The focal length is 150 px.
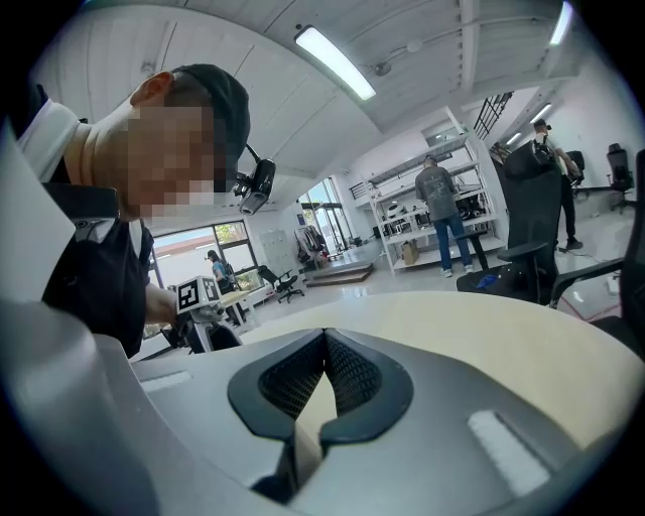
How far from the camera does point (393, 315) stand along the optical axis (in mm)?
364

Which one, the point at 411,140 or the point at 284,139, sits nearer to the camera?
the point at 284,139

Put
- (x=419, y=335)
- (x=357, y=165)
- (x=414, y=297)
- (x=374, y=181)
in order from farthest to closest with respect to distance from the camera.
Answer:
1. (x=357, y=165)
2. (x=374, y=181)
3. (x=414, y=297)
4. (x=419, y=335)

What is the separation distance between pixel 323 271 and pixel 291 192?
2575 mm

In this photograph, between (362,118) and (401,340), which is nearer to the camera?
(401,340)

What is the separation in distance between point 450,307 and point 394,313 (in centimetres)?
14.2

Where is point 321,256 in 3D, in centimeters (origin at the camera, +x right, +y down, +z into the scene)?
(-4.0, -1.6, 535.5)

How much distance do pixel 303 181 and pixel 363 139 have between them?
1922 mm

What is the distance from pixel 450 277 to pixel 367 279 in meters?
1.609

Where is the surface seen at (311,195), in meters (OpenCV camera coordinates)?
(-0.390, -2.156, 5.064)

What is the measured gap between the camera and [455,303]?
286mm

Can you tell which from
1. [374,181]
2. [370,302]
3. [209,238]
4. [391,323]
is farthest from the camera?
[209,238]

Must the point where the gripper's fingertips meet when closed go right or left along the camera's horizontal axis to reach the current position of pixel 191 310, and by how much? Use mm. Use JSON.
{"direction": "left", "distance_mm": 241}

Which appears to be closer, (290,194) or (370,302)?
(370,302)

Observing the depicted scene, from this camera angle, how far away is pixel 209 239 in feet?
12.071

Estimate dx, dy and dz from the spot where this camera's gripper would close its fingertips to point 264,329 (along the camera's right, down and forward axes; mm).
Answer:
(-228, 237, 451)

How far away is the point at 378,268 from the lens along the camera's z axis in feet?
11.490

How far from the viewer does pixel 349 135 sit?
2569 mm

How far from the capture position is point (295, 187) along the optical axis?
13.813 ft

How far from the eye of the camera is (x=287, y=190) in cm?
436.6

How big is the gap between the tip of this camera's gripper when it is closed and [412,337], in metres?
0.273

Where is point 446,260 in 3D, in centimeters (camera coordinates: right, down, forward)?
(172.2, 5.0, 177.8)

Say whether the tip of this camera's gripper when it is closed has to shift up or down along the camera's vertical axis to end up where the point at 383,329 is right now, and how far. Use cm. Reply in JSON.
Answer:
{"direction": "down", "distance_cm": 12.1}

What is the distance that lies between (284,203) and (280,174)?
5.774ft

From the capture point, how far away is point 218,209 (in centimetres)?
361.3

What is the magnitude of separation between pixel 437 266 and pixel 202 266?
536.1 centimetres

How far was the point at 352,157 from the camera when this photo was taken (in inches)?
121.67
